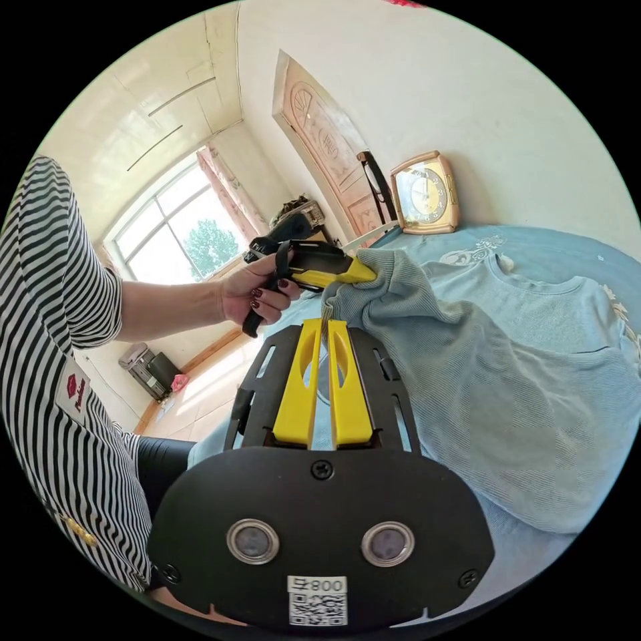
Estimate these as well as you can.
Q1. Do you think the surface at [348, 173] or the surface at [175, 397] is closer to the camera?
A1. The surface at [348, 173].

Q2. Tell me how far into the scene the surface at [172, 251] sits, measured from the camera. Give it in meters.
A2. ~2.64 meters.

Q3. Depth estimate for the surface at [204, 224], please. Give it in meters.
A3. ~2.58 meters.

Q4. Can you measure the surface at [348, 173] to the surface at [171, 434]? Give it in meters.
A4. ~3.34 meters.

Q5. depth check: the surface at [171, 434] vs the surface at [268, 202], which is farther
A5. The surface at [268, 202].

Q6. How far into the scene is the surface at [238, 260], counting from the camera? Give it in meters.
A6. ~2.82 meters.

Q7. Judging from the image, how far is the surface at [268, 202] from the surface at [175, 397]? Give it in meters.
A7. ~3.60 meters.

